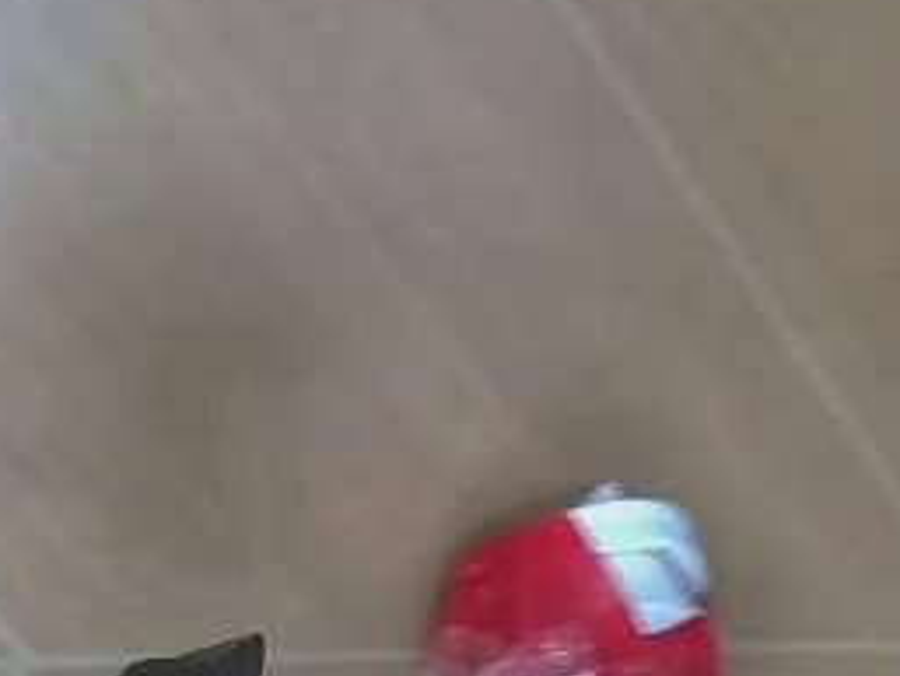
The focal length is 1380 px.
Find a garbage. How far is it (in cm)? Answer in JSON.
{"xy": [572, 642], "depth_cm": 23.2}
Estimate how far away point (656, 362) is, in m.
0.269
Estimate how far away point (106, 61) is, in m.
0.223
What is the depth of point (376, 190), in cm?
24.3
